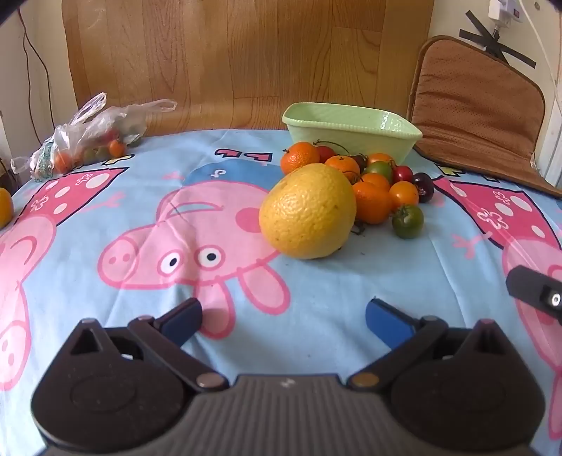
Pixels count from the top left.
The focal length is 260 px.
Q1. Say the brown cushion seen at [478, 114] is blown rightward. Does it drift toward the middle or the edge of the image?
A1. the edge

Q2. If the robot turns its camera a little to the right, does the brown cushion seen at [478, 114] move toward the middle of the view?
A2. yes

